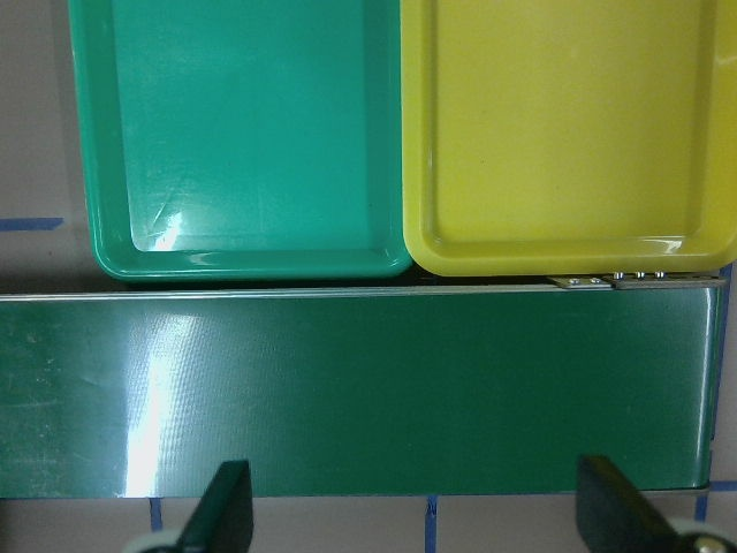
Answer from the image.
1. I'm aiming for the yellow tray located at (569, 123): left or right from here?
Right.
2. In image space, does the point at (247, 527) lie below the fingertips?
Yes.
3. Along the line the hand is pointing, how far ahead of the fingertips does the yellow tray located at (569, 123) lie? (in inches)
10.8in.
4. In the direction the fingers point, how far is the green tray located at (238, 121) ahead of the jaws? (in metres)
0.275m.
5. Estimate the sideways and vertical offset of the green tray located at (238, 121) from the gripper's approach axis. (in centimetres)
11.6cm left and 14.9cm up.
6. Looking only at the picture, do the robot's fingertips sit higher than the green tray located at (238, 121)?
No.
